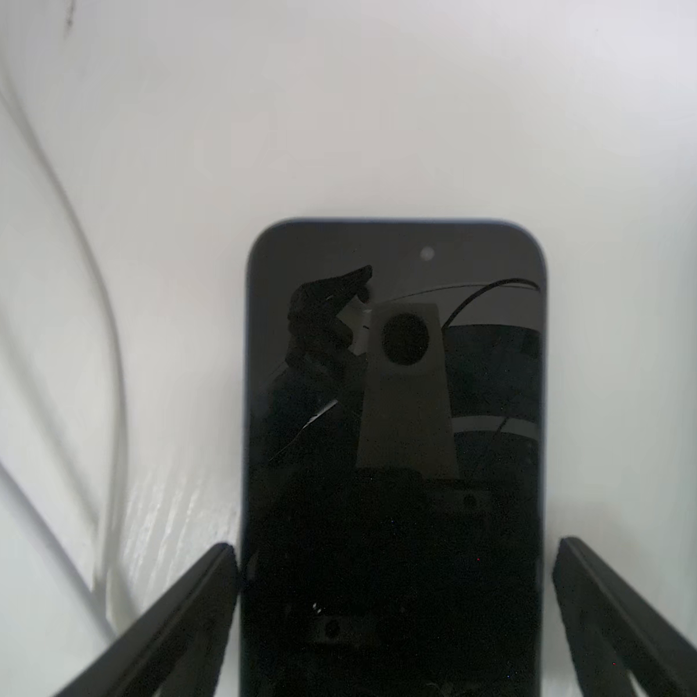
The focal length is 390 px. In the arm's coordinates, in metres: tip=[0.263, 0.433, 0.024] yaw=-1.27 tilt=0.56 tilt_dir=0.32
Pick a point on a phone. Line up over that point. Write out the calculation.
Phone: at (392, 541)
Spot straight below the gripper: (396, 563)
Error right in the image ≈ -0.001 m
Error up in the image ≈ 0.006 m
Image right, in the arm's axes = (cos(yaw), sin(yaw)) = (cos(-1.27), sin(-1.27)) = (0.296, -0.955)
Image up, in the arm's axes = (-sin(yaw), cos(yaw)) = (0.955, 0.296)
Move = error right × image right + error up × image up = -0.001 × (0.296, -0.955) + 0.006 × (0.955, 0.296) = (0.005, 0.003) m
Target = tip + move = (0.263, 0.433) + (0.005, 0.003) = (0.268, 0.436) m
Distance to move = √(0.005² + 0.003²) = 0.006 m
Lined up before the move (within 0.02 m)? 0.006 < 0.02, so yes
